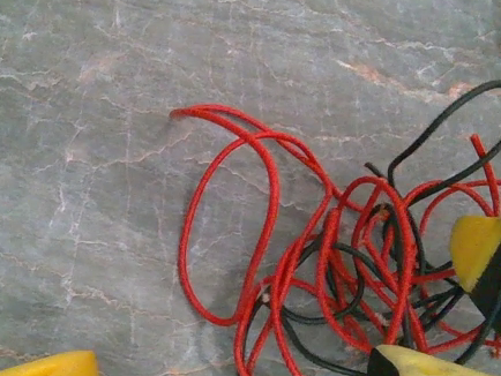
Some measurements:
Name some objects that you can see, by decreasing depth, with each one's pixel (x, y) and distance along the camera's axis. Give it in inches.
black cord: [434, 301]; 9.6 in
black cord: [352, 306]; 8.7 in

